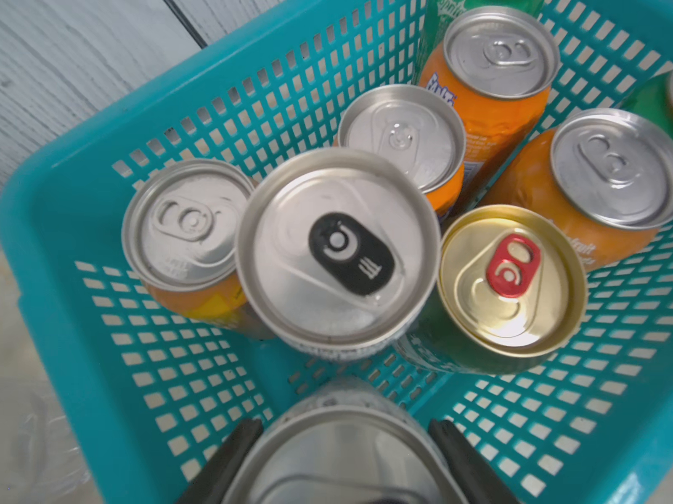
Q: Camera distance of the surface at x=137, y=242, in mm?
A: 100 millimeters
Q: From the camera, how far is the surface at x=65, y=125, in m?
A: 0.227 meters
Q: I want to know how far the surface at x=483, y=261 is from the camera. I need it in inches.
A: 3.8 inches
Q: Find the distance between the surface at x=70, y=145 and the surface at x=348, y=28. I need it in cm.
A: 16.2 centimeters
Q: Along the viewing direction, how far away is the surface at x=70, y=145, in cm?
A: 13.3 centimeters
